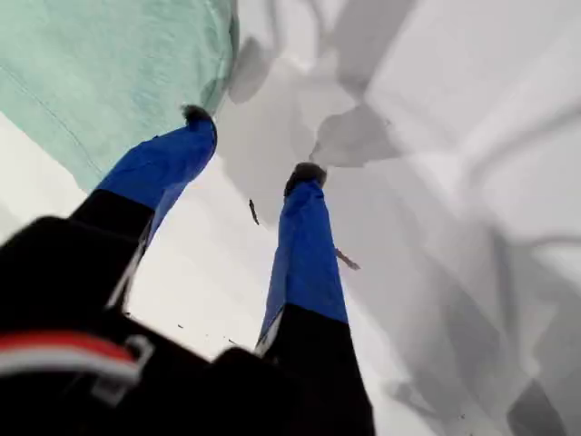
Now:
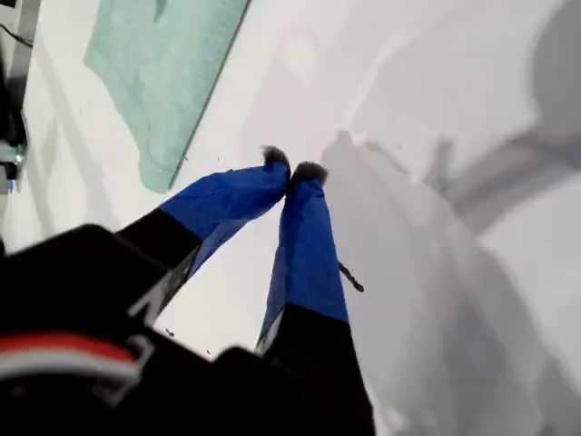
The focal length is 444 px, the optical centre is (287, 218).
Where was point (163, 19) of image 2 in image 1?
out of view
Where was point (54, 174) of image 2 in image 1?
out of view
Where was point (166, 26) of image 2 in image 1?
out of view
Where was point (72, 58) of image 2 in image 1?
out of view
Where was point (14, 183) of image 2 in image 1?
out of view
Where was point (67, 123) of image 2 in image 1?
out of view
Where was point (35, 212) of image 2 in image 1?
out of view
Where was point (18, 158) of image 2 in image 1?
out of view
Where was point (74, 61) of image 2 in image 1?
out of view
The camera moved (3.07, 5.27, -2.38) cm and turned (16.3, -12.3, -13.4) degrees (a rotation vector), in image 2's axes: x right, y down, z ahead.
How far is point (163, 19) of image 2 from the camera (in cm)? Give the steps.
Same point in image 1: out of view, so can't triangulate
Estimated depth: about 26.3 cm
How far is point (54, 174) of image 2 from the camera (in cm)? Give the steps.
Same point in image 1: out of view, so can't triangulate
Estimated depth: about 49.7 cm
